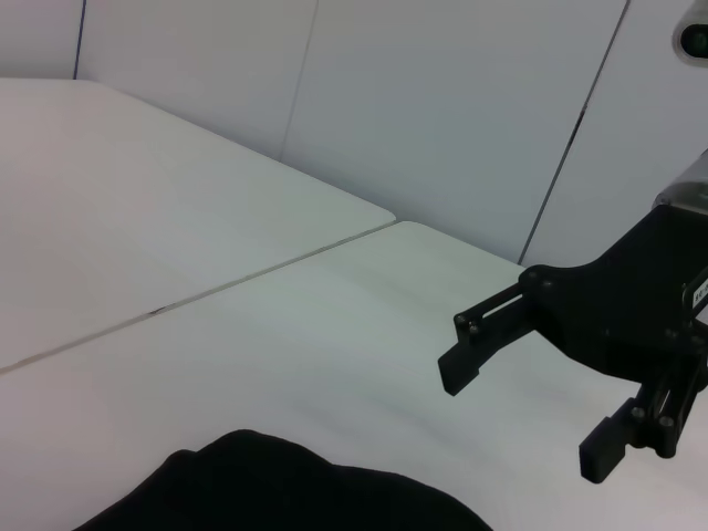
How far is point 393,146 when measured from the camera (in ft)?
3.021

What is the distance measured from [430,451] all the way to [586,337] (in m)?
0.176

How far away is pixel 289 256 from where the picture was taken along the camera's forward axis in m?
0.677

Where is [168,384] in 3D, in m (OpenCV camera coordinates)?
(-0.114, 0.074, 0.435)

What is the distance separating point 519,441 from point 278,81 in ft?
2.168

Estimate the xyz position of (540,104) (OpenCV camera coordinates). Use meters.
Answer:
(0.237, -0.202, 0.828)

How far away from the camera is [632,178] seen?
0.804m

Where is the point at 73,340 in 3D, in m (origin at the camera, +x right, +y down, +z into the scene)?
(-0.180, 0.047, 0.447)

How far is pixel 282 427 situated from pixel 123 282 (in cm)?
19.4

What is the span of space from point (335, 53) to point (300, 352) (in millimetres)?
545

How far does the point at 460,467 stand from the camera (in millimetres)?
442

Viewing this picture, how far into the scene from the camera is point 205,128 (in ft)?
3.393

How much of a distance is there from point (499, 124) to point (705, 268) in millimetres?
581

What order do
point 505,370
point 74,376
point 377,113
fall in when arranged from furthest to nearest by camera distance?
1. point 377,113
2. point 505,370
3. point 74,376

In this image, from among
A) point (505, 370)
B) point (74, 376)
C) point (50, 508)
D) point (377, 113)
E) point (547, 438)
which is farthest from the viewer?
point (377, 113)

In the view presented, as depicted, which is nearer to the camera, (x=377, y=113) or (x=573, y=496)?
(x=573, y=496)

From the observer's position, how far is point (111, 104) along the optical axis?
99.3cm

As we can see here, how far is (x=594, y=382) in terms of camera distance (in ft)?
2.018

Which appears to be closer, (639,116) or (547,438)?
(547,438)

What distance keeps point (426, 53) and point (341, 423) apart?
58.0 cm

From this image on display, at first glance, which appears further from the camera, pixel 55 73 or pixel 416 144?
pixel 55 73

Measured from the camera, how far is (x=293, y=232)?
2.425ft

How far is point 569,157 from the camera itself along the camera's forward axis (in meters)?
0.828
